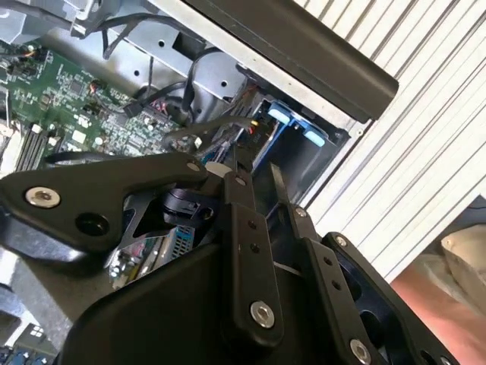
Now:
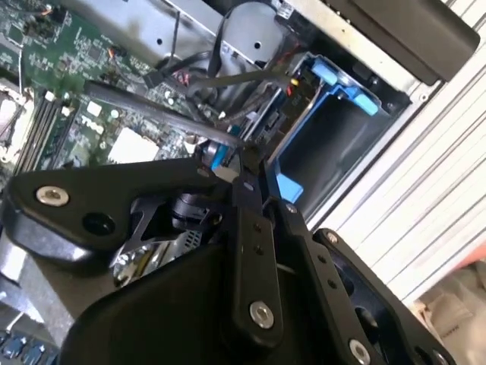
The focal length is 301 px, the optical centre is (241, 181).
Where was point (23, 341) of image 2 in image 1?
[26, 356]
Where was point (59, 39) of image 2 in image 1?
[42, 75]
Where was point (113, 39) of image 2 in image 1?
[93, 73]
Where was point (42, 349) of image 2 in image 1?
[44, 361]
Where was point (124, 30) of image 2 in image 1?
[102, 63]
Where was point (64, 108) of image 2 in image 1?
[50, 138]
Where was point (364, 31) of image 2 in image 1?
[307, 84]
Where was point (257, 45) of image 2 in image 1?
[223, 83]
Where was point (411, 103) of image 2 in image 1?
[350, 137]
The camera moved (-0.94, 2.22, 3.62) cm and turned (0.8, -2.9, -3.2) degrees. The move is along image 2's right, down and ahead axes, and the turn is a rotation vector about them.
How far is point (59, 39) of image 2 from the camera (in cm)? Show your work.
In image 1: (42, 75)
Lens distortion: small
Without the rotation = (42, 75) rotated by (-0.8, 2.9, 3.2) degrees = (70, 73)
Disparity in y = 73 - 39 = 34 px
Pixels from centre = 73 - 181 = -108 px
Depth = (focal length × move down - pixels from centre × move ahead) / disparity = (301 × 2.22 - (-108) × 3.62) / 34 = (668.22 - (-390.96)) / 34 = 1059.18 / 34 = 31.2 cm
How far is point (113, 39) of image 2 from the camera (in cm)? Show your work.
In image 1: (93, 73)
Lens distortion: small
Without the rotation = (93, 73) rotated by (-0.8, 2.9, 3.2) degrees = (118, 73)
Disparity in y = 73 - 39 = 34 px
Pixels from centre = 73 - 181 = -108 px
Depth = (focal length × move down - pixels from centre × move ahead) / disparity = (301 × 2.22 - (-108) × 3.62) / 34 = (668.22 - (-390.96)) / 34 = 1059.18 / 34 = 31.2 cm
